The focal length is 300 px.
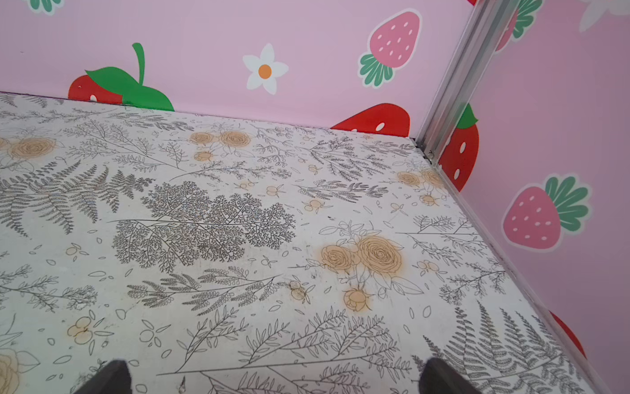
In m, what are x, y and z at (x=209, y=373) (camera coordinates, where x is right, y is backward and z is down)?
(-0.064, -0.169, 0.099)

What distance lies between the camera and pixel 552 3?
360mm

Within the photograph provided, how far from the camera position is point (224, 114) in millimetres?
452

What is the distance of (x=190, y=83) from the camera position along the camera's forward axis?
16.52 inches

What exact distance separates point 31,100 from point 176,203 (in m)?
0.275

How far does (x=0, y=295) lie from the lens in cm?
16.9

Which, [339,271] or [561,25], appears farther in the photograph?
[561,25]

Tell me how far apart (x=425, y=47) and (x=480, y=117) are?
4.61 inches

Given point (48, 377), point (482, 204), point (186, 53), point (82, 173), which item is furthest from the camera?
point (482, 204)

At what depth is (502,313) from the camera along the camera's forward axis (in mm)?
259

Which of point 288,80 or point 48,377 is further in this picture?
point 288,80

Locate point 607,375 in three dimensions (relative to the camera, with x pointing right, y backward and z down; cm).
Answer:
(23.8, -27.9, 13.9)

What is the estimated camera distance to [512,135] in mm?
393

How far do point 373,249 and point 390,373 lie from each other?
0.104 meters

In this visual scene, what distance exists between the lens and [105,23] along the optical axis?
36.2 centimetres

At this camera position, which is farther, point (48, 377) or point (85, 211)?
point (85, 211)

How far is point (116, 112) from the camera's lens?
36.7cm

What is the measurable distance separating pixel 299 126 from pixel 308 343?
1.000ft

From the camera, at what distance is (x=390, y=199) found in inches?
13.70

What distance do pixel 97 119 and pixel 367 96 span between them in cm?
37.5

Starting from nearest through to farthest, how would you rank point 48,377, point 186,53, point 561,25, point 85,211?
point 48,377 → point 85,211 → point 561,25 → point 186,53

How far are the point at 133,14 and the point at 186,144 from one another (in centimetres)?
17.9

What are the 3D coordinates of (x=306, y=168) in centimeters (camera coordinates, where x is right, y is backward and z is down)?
(-1.3, -36.1, -3.2)
